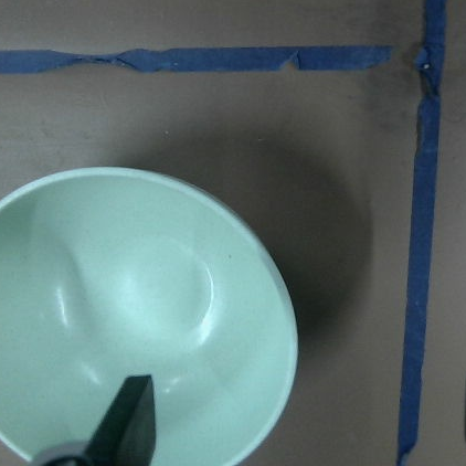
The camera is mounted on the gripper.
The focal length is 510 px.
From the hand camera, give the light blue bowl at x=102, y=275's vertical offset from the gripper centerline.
Up: 0.016 m.
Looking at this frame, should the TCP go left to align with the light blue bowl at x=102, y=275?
Yep.
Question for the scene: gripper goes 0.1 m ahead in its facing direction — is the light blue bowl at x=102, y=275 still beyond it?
Nope.
